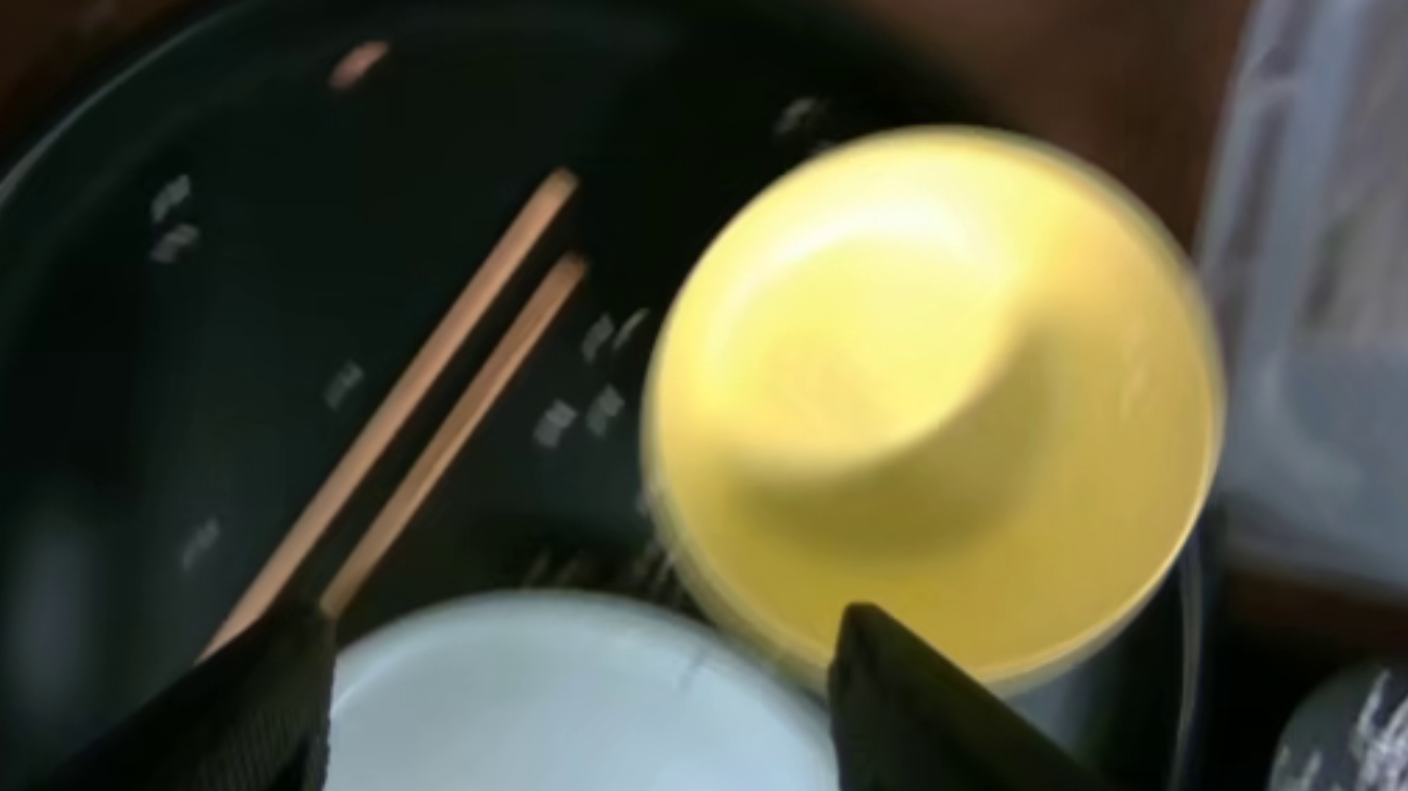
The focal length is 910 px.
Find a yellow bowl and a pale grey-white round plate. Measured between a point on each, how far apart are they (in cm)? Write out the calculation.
Yellow bowl: at (937, 384), depth: about 22.5 cm
Pale grey-white round plate: at (556, 706), depth: about 24.5 cm
Gap in the image plane: about 13.1 cm
Depth gap = 24.5 - 22.5 = 2.0 cm
Total distance = sqrt(gap in the image plane^2 + depth gap^2) = sqrt(13.1^2 + 2.0^2) = 13.3 cm
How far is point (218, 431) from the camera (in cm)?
25.4
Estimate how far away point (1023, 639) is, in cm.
19.5
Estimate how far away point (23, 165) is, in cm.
23.9
